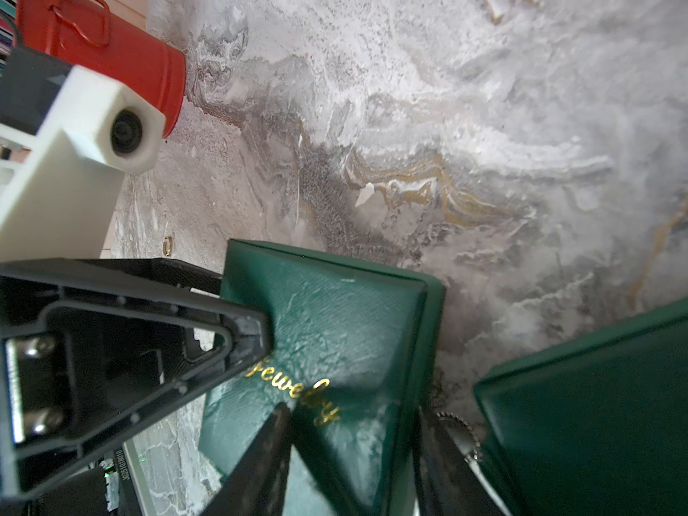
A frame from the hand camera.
Which has the larger distance to the camera, the surface at (79,280) or the surface at (290,53)?
1. the surface at (290,53) 2. the surface at (79,280)
Answer:
1.
Distance between the surface at (79,280) and the surface at (327,313) please
1. 7.6 cm 2. 4.2 cm 3. 2.4 cm
Answer:
1.
Could you work out the distance between the surface at (330,292) and the surface at (463,296)?
1. 9.7 cm 2. 5.0 cm 3. 19.0 cm 4. 2.6 cm
Answer:
2.
